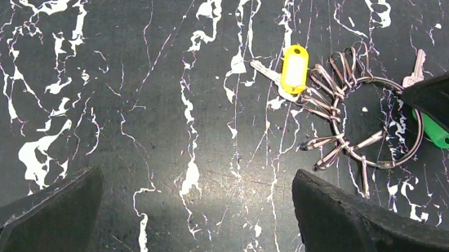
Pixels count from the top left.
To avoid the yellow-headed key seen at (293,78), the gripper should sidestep left.
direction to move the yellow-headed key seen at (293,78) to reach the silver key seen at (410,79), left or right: right
